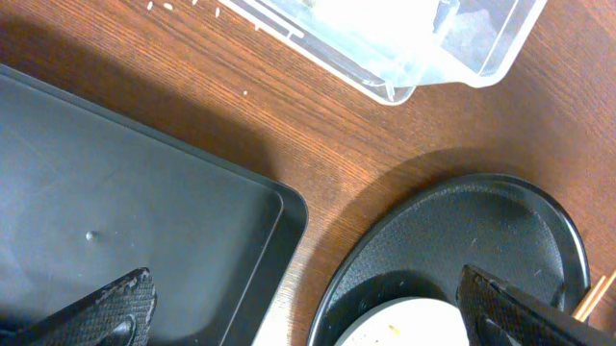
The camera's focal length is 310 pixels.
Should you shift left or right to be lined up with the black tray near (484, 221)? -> right
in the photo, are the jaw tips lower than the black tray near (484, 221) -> yes
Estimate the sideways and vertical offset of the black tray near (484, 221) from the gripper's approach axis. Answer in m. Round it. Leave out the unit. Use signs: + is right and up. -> 0.19, -0.12
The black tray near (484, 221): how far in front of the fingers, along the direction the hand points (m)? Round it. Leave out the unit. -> 0.21
